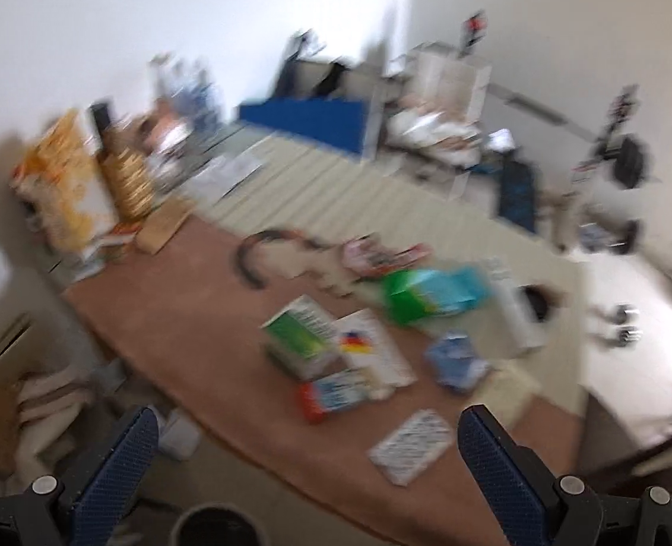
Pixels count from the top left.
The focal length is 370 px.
Straight-line distance, the spot at pixel (x=526, y=114) to the spot at pixel (x=532, y=105)? [cm]
=> Approx. 11.9 cm.
Calculate the distance from the spot at pixel (x=301, y=510) to the spot at pixel (x=529, y=302). [cm]
=> Approx. 90.4 cm.
What's the length of the vector from the spot at pixel (x=175, y=5) to the spot at pixel (x=151, y=253)? [cm]
=> Approx. 71.0 cm.
i need the depth for the spot at pixel (x=526, y=114)
[cm]
=> Approx. 212.2 cm.
What's the camera's distance to the spot at pixel (x=432, y=66)? [cm]
=> Approx. 173.5 cm.
If I'm looking through this camera, how far away is the spot at pixel (x=175, y=5)? [cm]
=> Approx. 72.7 cm.
Estimate depth: the spot at pixel (x=532, y=105). [cm]
=> Approx. 200.7 cm.
the spot at pixel (x=529, y=302) further than 27 cm from cam
=> Yes.
